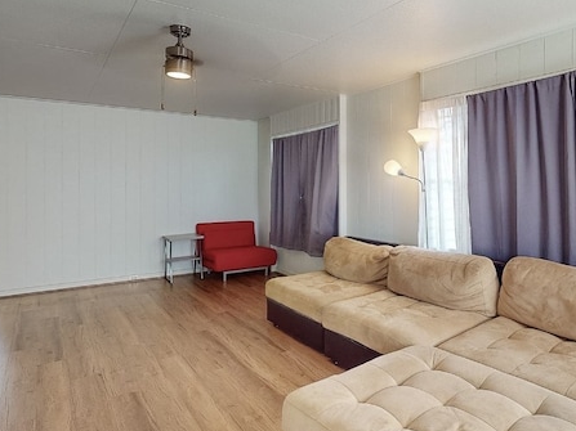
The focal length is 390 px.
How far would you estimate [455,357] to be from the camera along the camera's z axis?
196 centimetres

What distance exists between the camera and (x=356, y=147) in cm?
429

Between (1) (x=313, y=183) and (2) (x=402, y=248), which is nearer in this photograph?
(2) (x=402, y=248)

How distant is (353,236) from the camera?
4.43m

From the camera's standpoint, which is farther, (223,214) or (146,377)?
(223,214)

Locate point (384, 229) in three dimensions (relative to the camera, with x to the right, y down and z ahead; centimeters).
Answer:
(100, 14, 397)

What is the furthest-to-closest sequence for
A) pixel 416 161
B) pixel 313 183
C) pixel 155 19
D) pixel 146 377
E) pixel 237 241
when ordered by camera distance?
pixel 237 241 → pixel 313 183 → pixel 416 161 → pixel 146 377 → pixel 155 19

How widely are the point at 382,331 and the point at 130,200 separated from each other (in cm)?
431

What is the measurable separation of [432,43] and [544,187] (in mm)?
1288

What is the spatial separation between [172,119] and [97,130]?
37.8 inches

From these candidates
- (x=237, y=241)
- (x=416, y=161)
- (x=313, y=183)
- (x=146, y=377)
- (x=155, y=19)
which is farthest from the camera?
(x=237, y=241)

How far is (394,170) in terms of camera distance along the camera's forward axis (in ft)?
11.2

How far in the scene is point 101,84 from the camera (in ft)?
13.8

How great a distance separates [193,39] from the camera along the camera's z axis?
279 centimetres

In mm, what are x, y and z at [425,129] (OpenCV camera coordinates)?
(1151, -718, 3107)

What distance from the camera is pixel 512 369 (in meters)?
1.86

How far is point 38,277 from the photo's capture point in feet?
17.1

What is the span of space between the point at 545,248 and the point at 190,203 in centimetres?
478

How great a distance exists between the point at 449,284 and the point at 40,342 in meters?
3.35

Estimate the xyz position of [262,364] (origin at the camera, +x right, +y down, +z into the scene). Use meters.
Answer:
(-0.17, 1.09, 3.02)

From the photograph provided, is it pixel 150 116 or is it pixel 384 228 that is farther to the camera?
pixel 150 116

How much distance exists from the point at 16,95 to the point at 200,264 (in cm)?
305

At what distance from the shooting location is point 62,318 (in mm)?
4261
